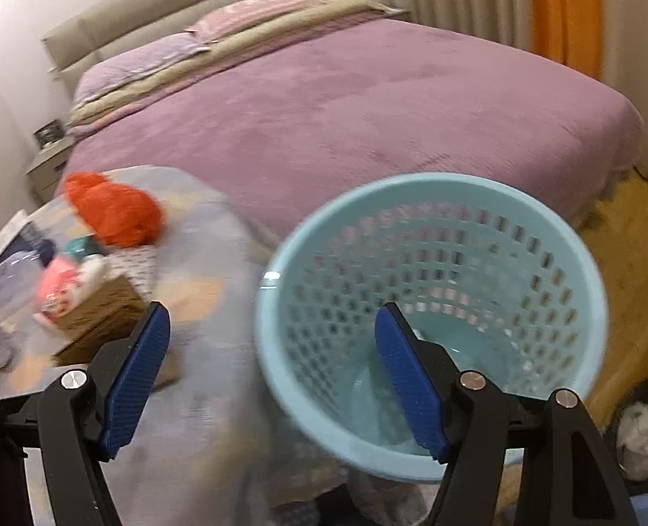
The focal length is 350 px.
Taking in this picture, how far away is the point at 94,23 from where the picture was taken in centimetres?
136.6

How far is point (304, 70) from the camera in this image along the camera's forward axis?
3.668 ft

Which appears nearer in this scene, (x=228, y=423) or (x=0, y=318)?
(x=228, y=423)

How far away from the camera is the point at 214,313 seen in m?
0.25

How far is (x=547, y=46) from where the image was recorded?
1.23 meters

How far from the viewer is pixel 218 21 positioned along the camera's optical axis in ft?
4.53

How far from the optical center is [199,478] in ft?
0.58

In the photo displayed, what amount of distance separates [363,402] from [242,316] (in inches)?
7.84

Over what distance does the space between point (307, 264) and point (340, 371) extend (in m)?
0.15

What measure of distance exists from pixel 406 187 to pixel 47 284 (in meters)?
0.37

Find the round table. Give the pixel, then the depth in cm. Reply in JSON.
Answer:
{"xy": [213, 263], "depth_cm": 28.4}

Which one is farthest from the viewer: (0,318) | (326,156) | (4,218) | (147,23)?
(147,23)

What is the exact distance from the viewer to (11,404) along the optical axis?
59 mm

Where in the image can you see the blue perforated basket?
(581, 252)

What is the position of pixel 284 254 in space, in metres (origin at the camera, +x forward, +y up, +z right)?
(0.290, 0.007, -0.032)

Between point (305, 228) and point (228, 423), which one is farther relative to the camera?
point (305, 228)

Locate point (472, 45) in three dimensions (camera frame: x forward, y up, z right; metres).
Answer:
(1.038, 0.768, 0.576)

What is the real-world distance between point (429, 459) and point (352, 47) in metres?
1.41

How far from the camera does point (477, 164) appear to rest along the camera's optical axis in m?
0.59
